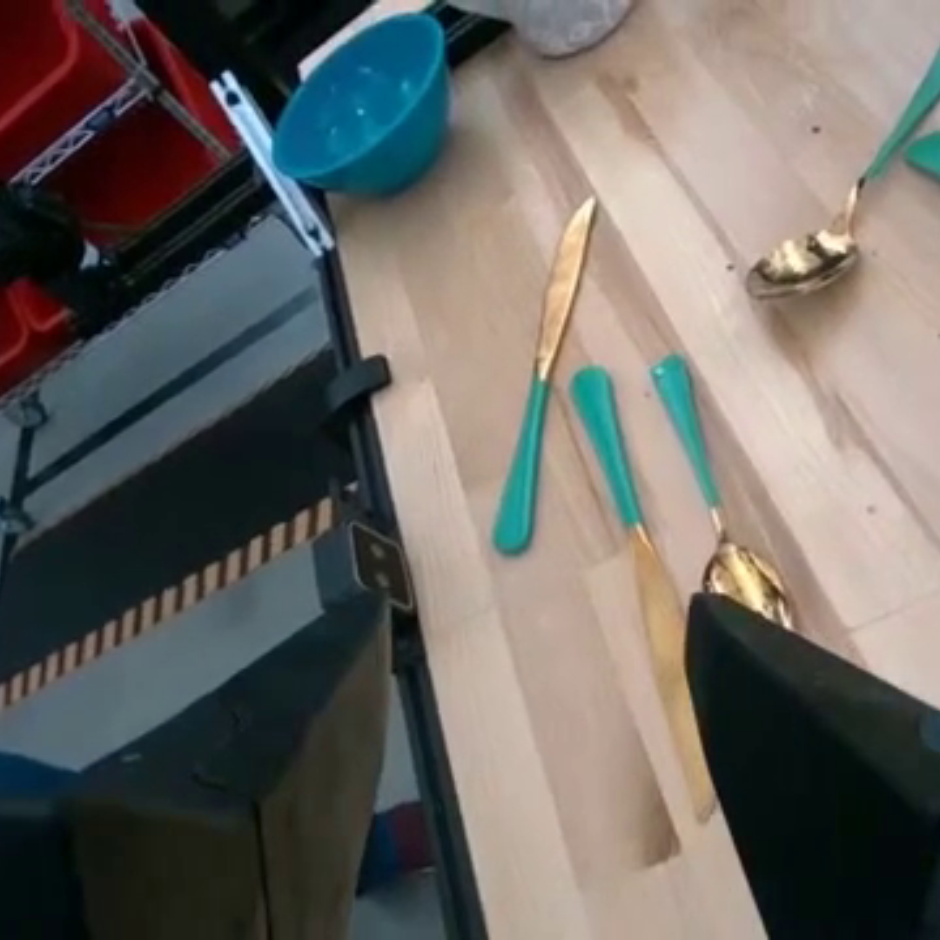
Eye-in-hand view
To get the tool pointing straight at the teal handle near (938, 155), which way do I go and by how much? Report lengths in metres.
Answer: right 0.220 m, up 0.058 m
Current distance from fingertips to the knife near (515, 520)? Report lengths in metres.
Answer: roughly 0.333 m
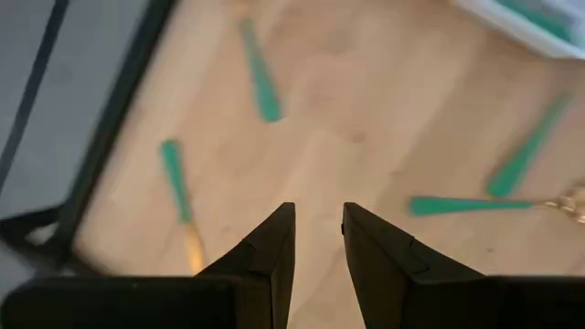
Current distance from fingertips to the teal handle near (427, 206)? Report lengths in metres.
Answer: roughly 0.225 m
